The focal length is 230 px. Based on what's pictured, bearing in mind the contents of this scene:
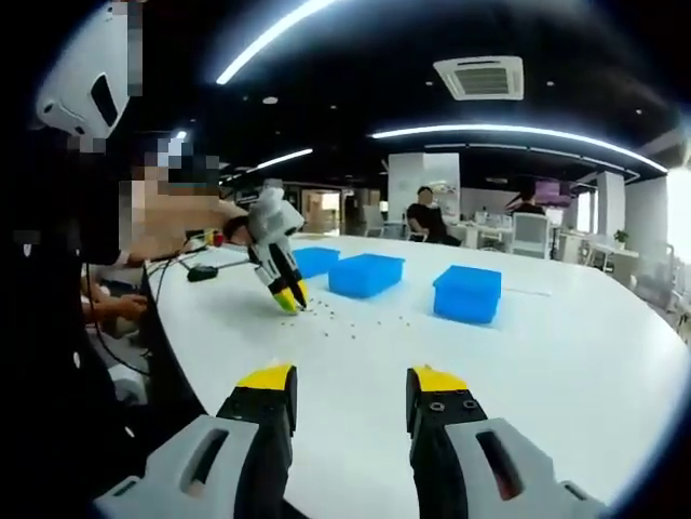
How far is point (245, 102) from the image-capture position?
2.478m

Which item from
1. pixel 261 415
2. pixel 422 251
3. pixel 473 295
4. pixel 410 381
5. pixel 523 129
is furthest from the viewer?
pixel 523 129

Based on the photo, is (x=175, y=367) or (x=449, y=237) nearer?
(x=175, y=367)

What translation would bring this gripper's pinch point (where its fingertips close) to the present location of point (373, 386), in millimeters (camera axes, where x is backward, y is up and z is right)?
(-80, -73, 11)

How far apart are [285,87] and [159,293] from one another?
9.919 feet

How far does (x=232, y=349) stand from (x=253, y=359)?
39mm

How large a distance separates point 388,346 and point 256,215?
0.263 m

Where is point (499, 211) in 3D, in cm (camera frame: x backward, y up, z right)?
(-408.7, 107.0, 319.4)

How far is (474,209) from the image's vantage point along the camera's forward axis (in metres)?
4.380

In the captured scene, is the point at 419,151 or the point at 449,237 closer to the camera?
the point at 449,237

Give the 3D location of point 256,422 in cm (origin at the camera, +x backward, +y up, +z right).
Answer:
(-5.7, -5.4, -3.2)

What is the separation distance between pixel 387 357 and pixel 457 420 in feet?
0.677

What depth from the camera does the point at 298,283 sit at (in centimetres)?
37.8

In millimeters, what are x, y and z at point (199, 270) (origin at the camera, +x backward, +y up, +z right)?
(-535, -27, -424)

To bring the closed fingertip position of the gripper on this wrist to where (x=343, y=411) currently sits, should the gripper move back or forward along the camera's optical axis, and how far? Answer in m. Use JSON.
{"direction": "forward", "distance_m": 0.046}

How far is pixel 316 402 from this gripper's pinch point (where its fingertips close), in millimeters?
106

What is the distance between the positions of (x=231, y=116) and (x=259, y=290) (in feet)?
12.432

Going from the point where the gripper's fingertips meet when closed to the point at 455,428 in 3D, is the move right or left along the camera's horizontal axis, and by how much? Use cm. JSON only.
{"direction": "right", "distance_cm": 2.3}

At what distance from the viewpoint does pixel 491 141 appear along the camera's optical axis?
355.2 cm

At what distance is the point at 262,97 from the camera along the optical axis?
245.0cm

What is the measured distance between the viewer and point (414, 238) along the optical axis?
2780 millimetres

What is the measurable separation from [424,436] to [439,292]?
0.323 metres

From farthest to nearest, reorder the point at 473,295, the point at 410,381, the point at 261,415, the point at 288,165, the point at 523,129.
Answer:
the point at 288,165, the point at 523,129, the point at 473,295, the point at 410,381, the point at 261,415

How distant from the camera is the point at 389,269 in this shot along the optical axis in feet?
1.623

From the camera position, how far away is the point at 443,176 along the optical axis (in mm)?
3827

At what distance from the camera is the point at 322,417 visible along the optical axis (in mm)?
165

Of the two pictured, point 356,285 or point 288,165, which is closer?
point 356,285
